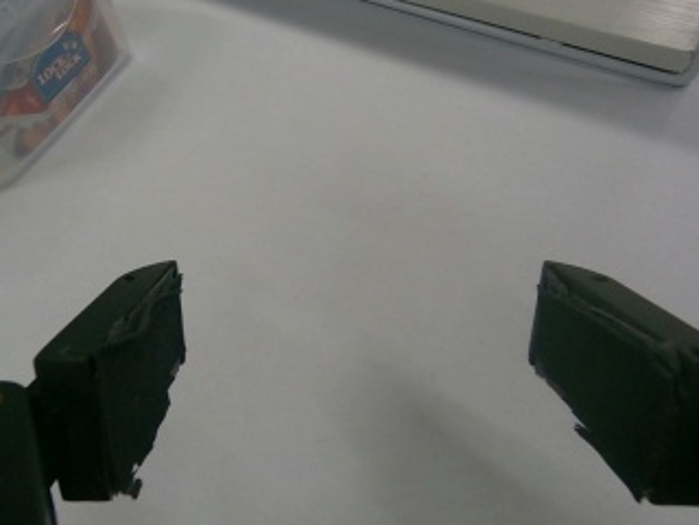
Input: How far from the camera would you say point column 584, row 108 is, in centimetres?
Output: 20.9
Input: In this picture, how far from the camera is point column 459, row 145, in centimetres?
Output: 19.8
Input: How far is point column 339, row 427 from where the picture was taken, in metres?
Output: 0.136
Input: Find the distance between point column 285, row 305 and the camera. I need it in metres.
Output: 0.158
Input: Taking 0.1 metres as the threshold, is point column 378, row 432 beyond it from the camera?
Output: Yes
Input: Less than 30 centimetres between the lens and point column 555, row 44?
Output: Yes
